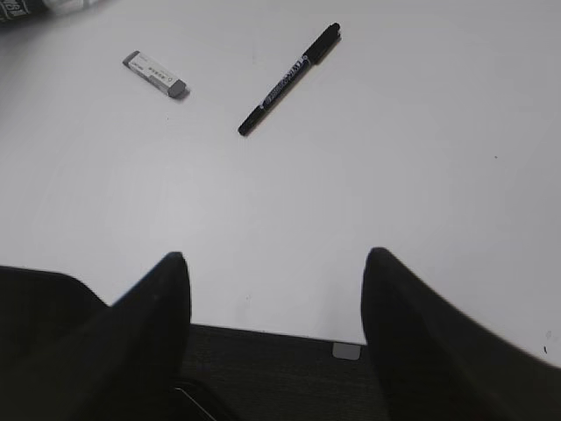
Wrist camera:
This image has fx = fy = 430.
1. With depth held fixed, what translation aligns the gripper with the black pen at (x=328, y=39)?
5.0 cm to the right, 4.0 cm up
2. How far ahead, along the approach direction, is the black pen from the gripper fingers?
30.3 cm
